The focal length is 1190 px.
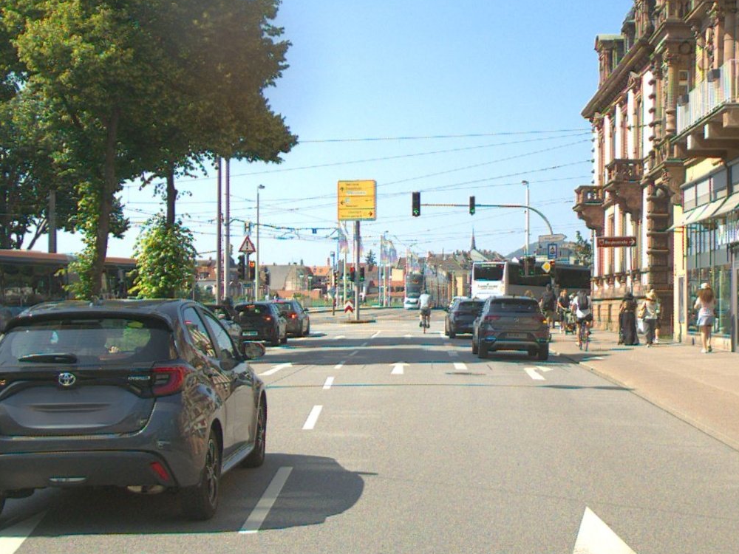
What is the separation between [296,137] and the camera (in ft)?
137

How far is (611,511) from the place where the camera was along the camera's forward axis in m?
8.57

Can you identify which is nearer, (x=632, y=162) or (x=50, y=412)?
(x=50, y=412)

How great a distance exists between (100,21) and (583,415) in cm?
1655

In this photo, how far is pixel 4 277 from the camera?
49524mm

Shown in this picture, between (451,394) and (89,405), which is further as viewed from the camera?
(451,394)

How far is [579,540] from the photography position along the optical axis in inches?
295

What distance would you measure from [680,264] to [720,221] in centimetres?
693

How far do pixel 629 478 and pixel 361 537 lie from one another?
3310 mm

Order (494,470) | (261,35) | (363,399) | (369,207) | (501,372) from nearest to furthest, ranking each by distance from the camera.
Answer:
(494,470), (363,399), (501,372), (261,35), (369,207)

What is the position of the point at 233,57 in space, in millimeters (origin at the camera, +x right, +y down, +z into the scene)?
(-3447, -5339, 30800)

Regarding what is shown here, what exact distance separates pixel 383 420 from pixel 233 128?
16092 mm

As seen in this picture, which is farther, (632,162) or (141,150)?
(632,162)

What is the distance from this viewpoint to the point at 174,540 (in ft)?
25.0

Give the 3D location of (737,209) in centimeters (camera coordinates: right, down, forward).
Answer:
(954, -167, 3046)

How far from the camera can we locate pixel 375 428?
13.6 meters

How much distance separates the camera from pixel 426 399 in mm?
17231

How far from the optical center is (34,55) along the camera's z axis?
1072 inches

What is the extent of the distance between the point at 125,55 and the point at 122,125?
167 inches

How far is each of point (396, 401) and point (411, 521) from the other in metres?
8.97

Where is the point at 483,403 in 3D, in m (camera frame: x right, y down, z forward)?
(1.61, 1.70, 16.72)

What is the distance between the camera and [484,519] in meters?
8.14

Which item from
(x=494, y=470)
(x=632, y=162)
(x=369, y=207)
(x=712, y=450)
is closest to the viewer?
(x=494, y=470)
